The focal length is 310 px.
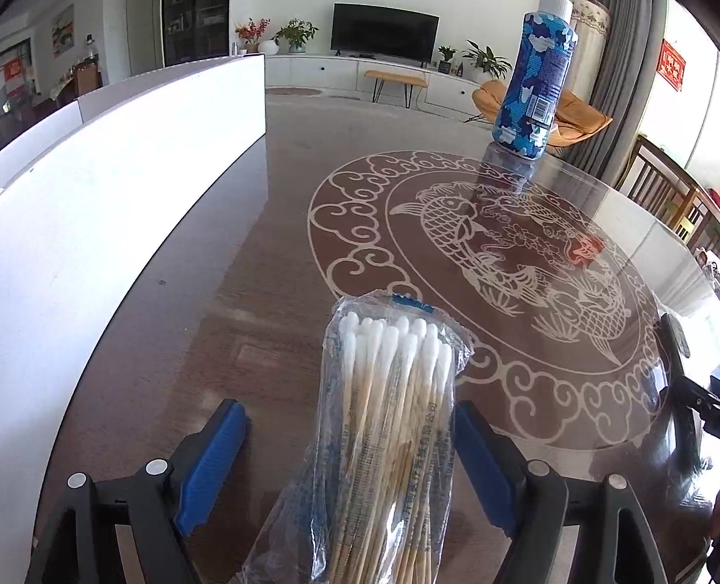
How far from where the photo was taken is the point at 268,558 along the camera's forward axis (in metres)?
0.078

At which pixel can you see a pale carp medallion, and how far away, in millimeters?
(478, 275), 194 millimeters

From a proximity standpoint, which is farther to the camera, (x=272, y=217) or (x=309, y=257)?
(x=272, y=217)

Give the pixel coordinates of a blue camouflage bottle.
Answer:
[534,85]

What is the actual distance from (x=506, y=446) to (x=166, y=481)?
96 millimetres

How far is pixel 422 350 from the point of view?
115 millimetres

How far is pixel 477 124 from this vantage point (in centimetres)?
196.0

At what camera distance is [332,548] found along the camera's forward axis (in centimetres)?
7.3

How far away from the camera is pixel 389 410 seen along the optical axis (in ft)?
0.330

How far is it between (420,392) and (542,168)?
45.5 cm

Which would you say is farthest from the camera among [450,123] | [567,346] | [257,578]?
[450,123]

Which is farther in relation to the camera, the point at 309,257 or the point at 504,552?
the point at 309,257

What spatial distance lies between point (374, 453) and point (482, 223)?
0.680 feet

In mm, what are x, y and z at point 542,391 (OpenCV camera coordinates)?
(100, 51, 141)

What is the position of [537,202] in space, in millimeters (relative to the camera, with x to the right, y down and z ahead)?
(199, -105, 297)

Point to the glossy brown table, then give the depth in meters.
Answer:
[252,301], 0.156 meters

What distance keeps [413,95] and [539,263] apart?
2.675 meters

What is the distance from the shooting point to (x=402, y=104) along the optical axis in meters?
2.339

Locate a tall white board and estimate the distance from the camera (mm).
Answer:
[101,200], 111 mm

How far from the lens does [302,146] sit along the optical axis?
30.0 centimetres

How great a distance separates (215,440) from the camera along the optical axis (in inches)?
3.11
